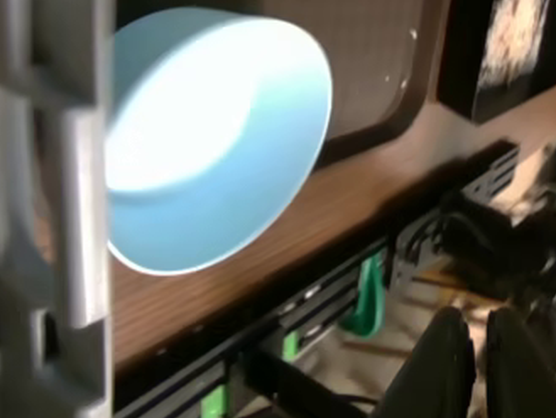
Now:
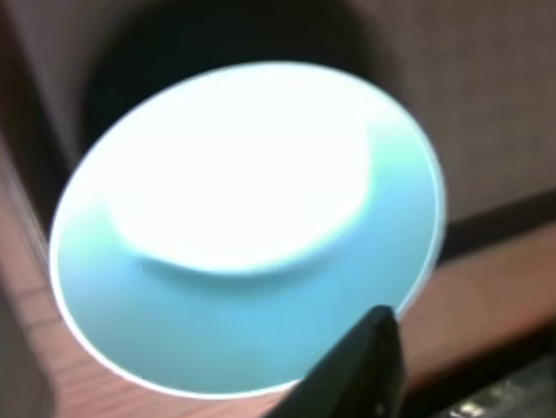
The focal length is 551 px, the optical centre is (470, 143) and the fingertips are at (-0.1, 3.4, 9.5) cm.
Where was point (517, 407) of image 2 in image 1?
[319, 305]
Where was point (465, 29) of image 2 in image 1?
[318, 8]
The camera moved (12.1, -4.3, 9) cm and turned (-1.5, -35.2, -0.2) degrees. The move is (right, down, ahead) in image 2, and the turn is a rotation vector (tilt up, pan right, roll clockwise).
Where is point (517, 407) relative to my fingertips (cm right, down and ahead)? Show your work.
Match in image 1: (319, 305)
Lens distortion: small
With the camera's turn undone = (319, 305) rotated by (1.5, 35.2, 0.2) degrees = (668, 293)
Shift in x = 668 - 517 = 151 px
Pixels from centre = 668 - 470 = 198 px
Depth = (focal length · move right - pixels from centre · move ahead) / shift = (551 · 12.1 - 198 · 9) / 151 = (6667.1 - 1782) / 151 = 4885.1 / 151 = 32.4 cm
Right of the camera = (x - centre x) · depth / focal length = (517 - 470) · 32.4 / 551 = 2.8 cm
Down from the camera = (y - centre y) · depth / focal length = (407 - 143) · 32.4 / 551 = 15.5 cm
From the fingertips = (right, down, depth) - fingertips = (2.8, 15.5, 32.4) - (-0.1, 3.4, 9.5) = (2.9, 12.1, 22.9) cm
Between the fingers? no
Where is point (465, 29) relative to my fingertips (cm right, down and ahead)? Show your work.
Match in image 1: (318, 8)
Lens distortion: small
With the camera's turn undone = (318, 8) rotated by (1.5, 35.2, 0.2) degrees = (669, -11)
Shift in x = 669 - 465 = 204 px
Pixels from centre = 669 - 470 = 199 px
Depth = (focal length · move right - pixels from centre · move ahead) / shift = (551 · 12.1 - 199 · 9) / 204 = (6667.1 - 1791) / 204 = 4876.1 / 204 = 23.9 cm
Right of the camera = (x - centre x) · depth / focal length = (465 - 470) · 23.9 / 551 = -0.2 cm
Down from the camera = (y - centre y) · depth / focal length = (29 - 143) · 23.9 / 551 = -4.9 cm
From the fingertips = (right, down, depth) - fingertips = (-0.2, -4.9, 23.9) - (-0.1, 3.4, 9.5) = (-0.1, -8.3, 14.4) cm
Between the fingers? no
